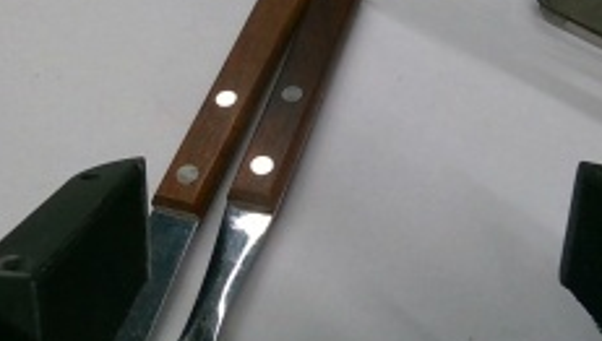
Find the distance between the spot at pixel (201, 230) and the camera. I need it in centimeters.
The camera is 14.8 cm from the spot at pixel (201, 230).
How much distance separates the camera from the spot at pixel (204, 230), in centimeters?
14.8 cm from the camera.
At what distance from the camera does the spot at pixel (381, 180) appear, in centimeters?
15.6 cm.
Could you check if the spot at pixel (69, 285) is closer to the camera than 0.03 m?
No
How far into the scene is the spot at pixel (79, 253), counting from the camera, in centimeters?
That's 7.1 cm.
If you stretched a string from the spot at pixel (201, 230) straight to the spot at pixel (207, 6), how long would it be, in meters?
About 0.095 m, straight-line.
